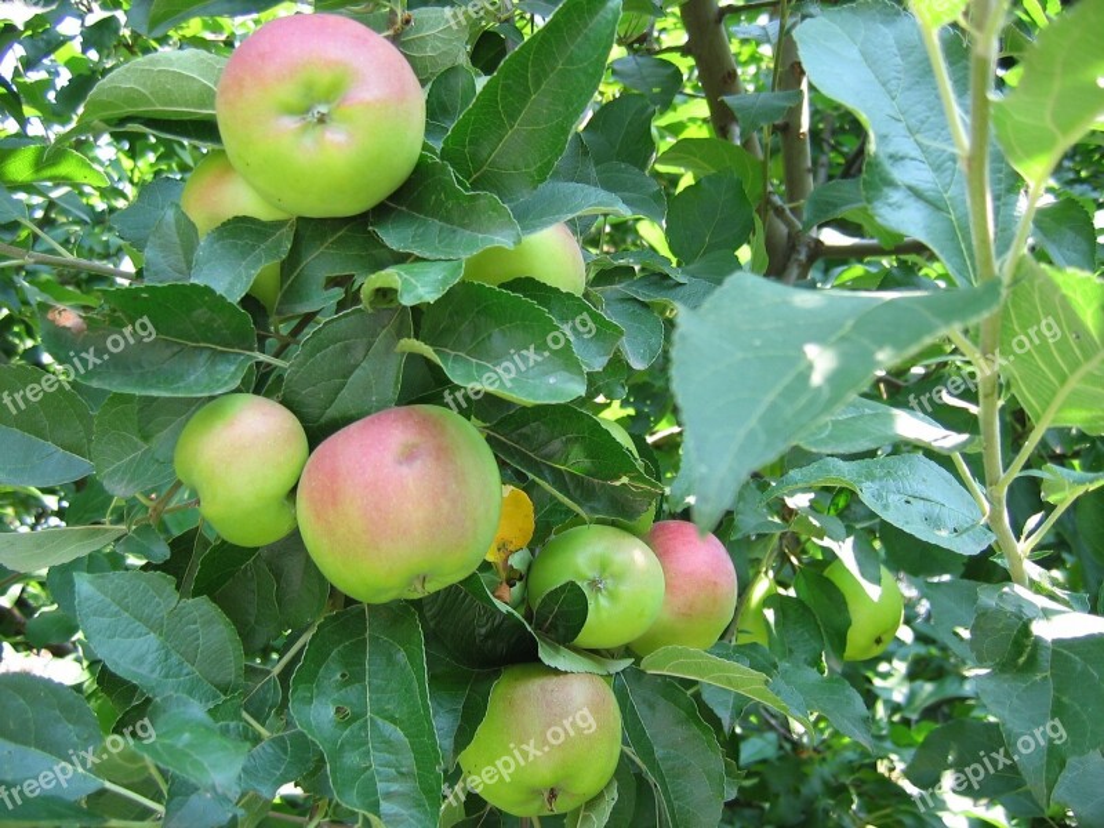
**Question:** Let me know the depth of the green leaf at <788, 367>. No need to be exact.
**Answer:** I'd say 39 centimeters.

**Question:** Any idea how wide the apple at <320, 113> is? No need to be exact.
**Answer:** That'd be about 7 centimeters.

**Question:** Give me the depth of the apple at <320, 113>. No need to be exact.
**Answer:** Close to 53 centimeters.

